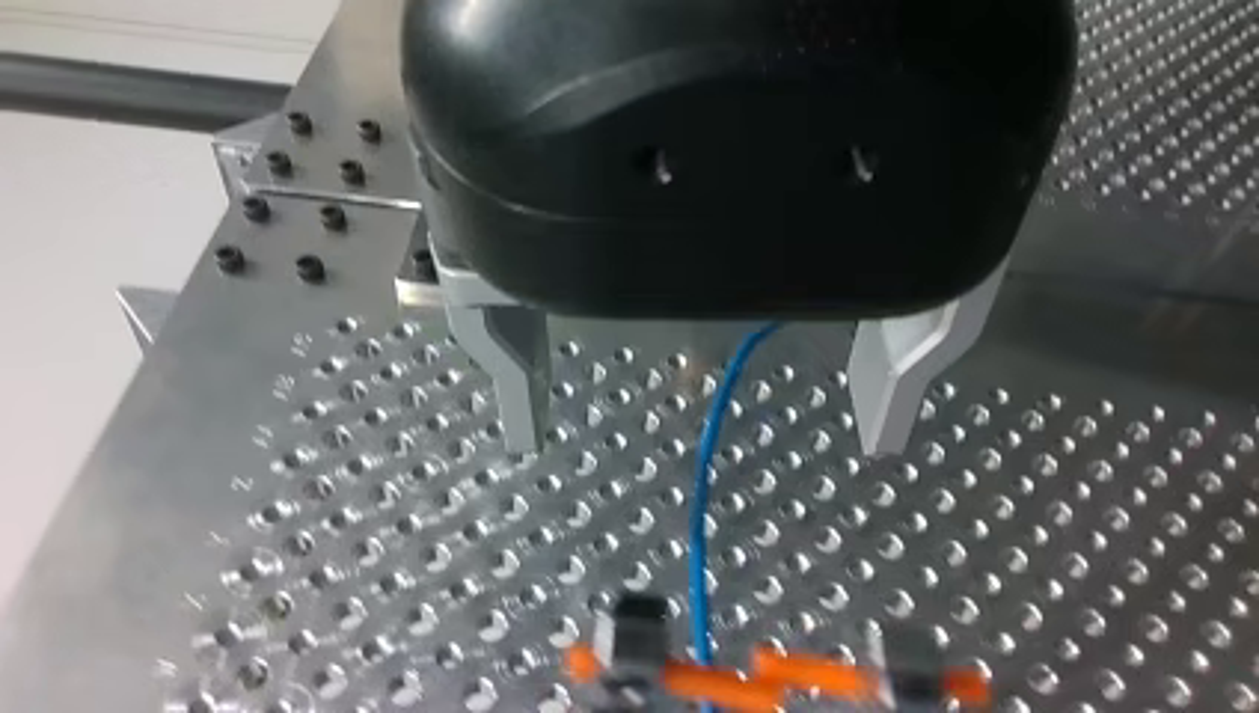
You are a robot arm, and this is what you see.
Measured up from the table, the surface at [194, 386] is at 0 millimetres.
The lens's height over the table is 242 millimetres.
